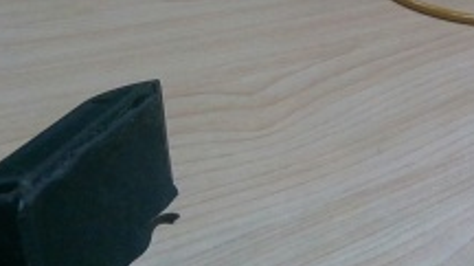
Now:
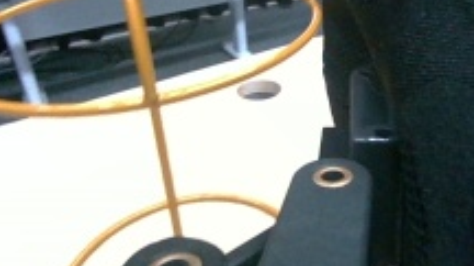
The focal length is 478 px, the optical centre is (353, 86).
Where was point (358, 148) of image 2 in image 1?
on the gripper
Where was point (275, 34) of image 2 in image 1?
out of view
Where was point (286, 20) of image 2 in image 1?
out of view
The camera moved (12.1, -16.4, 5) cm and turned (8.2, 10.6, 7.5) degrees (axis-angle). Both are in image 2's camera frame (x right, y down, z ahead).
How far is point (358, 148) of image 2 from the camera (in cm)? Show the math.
Match in image 1: it moves with the camera, so can't triangulate
Depth: about 8.3 cm
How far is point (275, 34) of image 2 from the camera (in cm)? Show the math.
Match in image 1: out of view, so can't triangulate
Depth: about 225.9 cm
